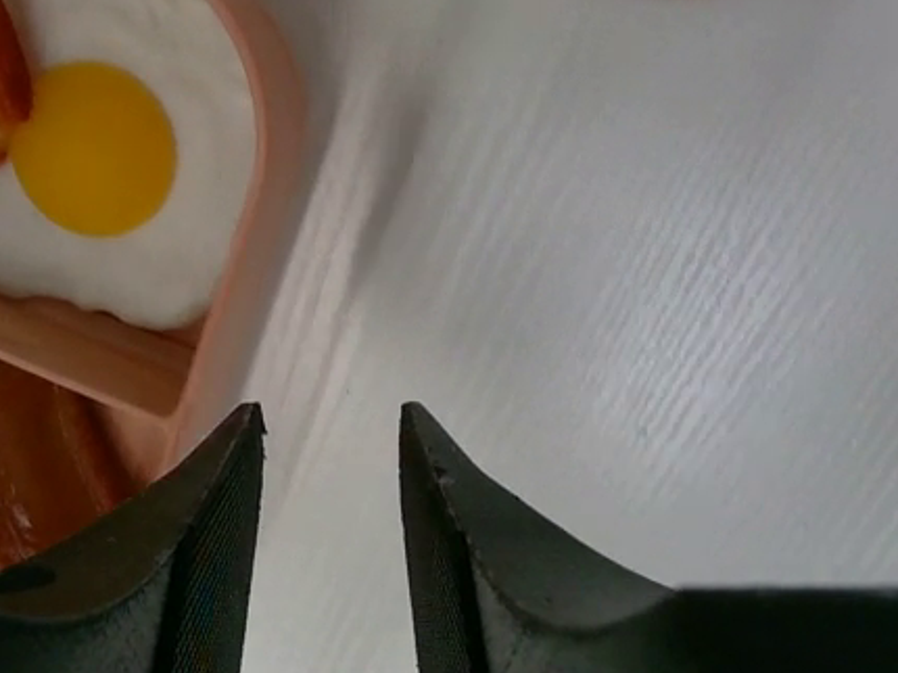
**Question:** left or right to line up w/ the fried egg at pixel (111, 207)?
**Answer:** Left

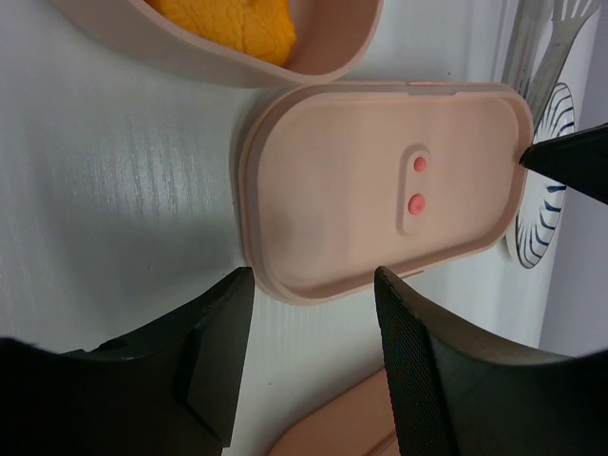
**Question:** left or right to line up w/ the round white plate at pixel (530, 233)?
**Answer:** Right

